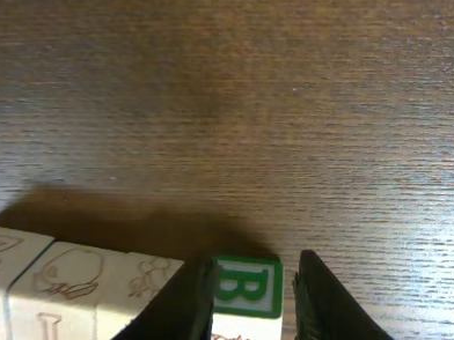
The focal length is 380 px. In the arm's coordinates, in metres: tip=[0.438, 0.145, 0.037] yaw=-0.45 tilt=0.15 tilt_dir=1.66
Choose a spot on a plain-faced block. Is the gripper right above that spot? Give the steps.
Plain-faced block: at (146, 271)
Going straight down, the gripper lands at: (262, 191)
Offset right in the image ≈ -0.041 m
Offset up in the image ≈ -0.030 m
Image right, in the arm's axes = (cos(yaw), sin(yaw)) = (cos(-0.45), sin(-0.45)) = (0.900, -0.435)
Image up, in the arm's axes = (-sin(yaw), cos(yaw)) = (0.435, 0.900)
Move = offset right × image right + offset up × image up = -0.041 × (0.900, -0.435) + (-0.030) × (0.435, 0.900) = (-0.050, -0.009) m
New position = tip + move = (0.438, 0.145) + (-0.050, -0.009) = (0.388, 0.136) m
Length of the move = √((-0.050)² + (-0.009)²) = 0.051 m
Lined up (within 0.02 m)? 0.051 ≥ 0.02, so no
